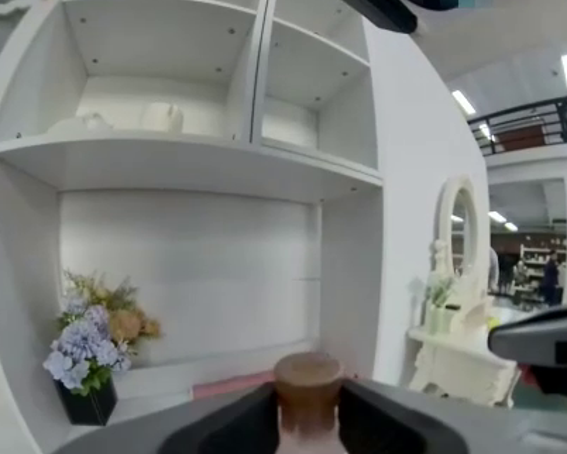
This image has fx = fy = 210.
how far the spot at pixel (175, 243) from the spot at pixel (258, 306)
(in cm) 27 centimeters.
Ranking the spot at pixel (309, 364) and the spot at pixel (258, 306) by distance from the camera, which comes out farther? The spot at pixel (258, 306).
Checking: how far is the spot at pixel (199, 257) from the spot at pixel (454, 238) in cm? 145 centimeters.
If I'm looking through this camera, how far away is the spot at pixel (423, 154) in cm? 98 centimeters.
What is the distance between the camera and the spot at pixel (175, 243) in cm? 48 centimeters.
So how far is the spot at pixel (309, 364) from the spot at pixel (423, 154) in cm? 122 centimeters.
